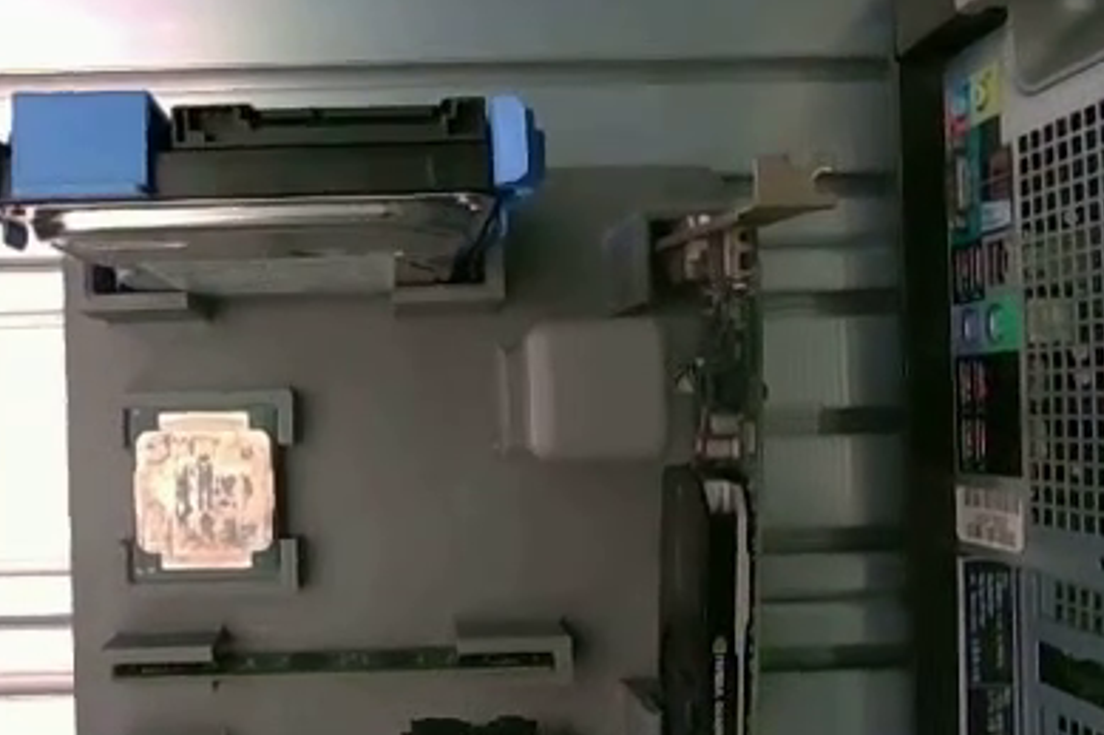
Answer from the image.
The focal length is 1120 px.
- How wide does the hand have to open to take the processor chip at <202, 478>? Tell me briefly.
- In reality, the processor chip at <202, 478> is 4.3 cm wide.
